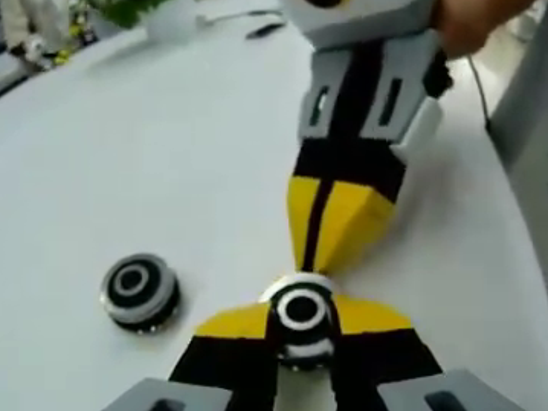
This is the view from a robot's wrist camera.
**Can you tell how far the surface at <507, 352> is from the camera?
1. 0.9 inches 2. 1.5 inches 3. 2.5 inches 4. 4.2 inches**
4.

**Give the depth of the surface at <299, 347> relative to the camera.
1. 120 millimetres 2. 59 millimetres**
1.

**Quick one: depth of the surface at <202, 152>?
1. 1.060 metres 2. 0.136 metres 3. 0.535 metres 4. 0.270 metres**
4.

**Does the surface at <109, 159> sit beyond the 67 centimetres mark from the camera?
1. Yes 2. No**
2.

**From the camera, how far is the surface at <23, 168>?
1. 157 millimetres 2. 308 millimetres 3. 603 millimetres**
2.

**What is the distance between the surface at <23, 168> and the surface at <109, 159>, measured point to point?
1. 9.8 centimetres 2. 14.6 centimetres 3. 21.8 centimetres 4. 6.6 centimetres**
2.

